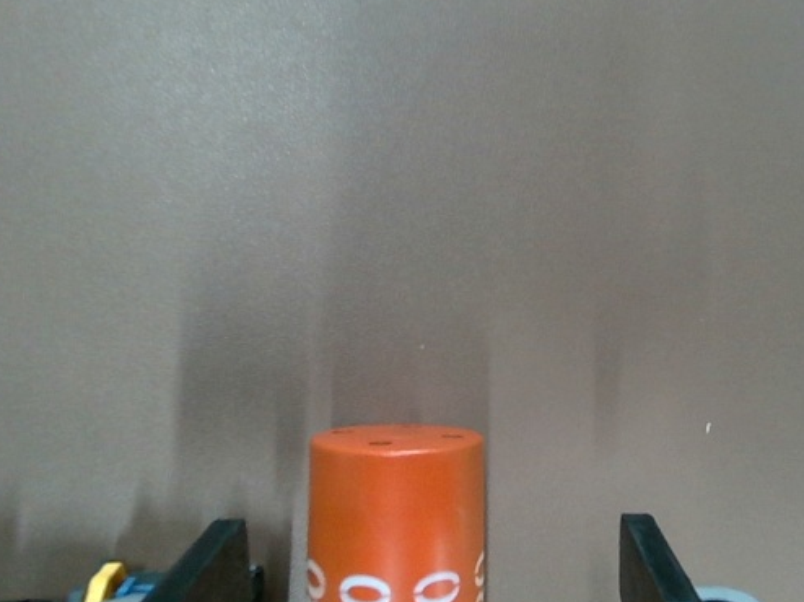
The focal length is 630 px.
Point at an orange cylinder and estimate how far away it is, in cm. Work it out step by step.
Pixel: (397, 490)
Edges: (308, 550), (484, 550)
Size in pixels = 484 - 308 = 176 px
Physical size: about 4.5 cm
Distance from the camera = focal length * physical size / size in pixels = 630 * 4.5 / 176 = 16.1 cm
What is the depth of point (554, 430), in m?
0.197
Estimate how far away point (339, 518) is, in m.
0.151
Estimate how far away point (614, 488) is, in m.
0.199
